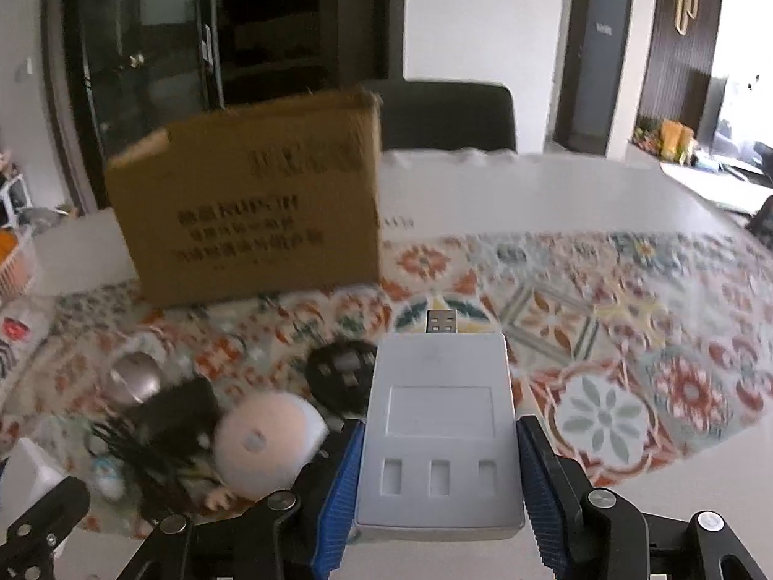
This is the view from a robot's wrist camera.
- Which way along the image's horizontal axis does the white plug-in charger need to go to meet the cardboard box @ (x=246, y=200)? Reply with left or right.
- Left
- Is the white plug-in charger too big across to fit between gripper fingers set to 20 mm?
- Yes
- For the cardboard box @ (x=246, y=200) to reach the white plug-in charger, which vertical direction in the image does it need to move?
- Down
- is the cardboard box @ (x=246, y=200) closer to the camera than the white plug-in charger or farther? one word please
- Farther
